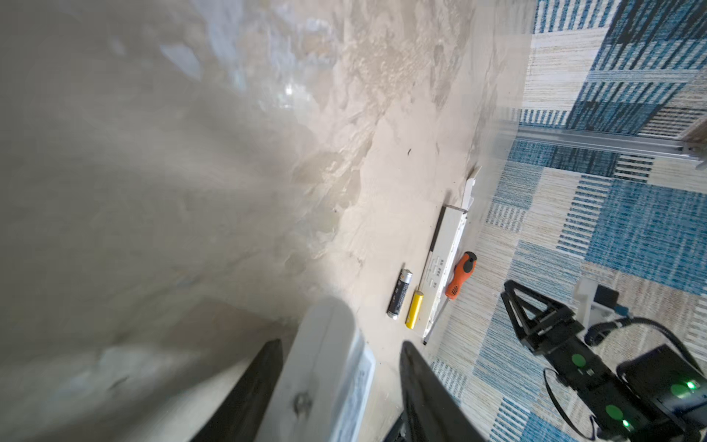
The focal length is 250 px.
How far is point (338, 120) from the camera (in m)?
0.101
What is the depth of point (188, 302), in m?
0.072
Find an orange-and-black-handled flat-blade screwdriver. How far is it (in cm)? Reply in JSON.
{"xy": [465, 267], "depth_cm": 49.6}
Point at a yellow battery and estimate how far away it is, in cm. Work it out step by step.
Location: (418, 295)
Opposite edges: (409, 328), (420, 291)
Size in pixels = √((420 - 409)² + (328 - 291)²) = 39 px
True size ≈ 4.5 cm
Depth = focal length × true size / size in pixels = 250 × 4.5 / 39 = 28.8 cm
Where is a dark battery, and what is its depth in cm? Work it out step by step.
Location: (406, 275)
Opposite edges: (390, 317), (407, 269)
Size in pixels = √((407 - 390)² + (317 - 269)²) = 51 px
True size ≈ 4.3 cm
Depth = focal length × true size / size in pixels = 250 × 4.3 / 51 = 21.1 cm
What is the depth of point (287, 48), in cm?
7.4
